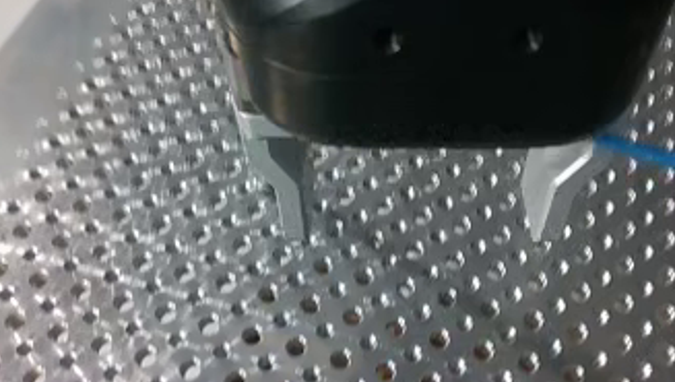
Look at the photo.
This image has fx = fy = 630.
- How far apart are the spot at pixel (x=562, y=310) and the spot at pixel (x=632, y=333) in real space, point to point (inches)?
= 1.3
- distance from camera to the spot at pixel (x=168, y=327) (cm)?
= 28.1
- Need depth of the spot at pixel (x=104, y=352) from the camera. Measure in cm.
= 27.5
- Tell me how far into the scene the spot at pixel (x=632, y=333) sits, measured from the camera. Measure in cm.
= 27.8
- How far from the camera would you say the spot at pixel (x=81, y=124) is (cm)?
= 33.8
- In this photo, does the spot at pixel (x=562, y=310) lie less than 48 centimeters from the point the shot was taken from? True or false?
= true
